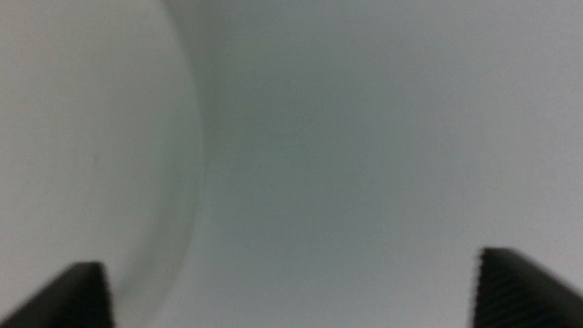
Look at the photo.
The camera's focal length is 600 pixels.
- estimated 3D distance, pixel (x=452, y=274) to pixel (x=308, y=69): 8.9 cm.
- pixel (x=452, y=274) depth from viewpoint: 21.6 cm.
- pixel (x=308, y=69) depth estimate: 20.1 cm.
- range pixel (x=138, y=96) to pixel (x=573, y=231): 15.6 cm.
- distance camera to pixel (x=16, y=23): 20.4 cm.
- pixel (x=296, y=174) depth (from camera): 21.1 cm.
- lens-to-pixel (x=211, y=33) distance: 19.8 cm.
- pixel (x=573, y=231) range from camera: 20.9 cm.
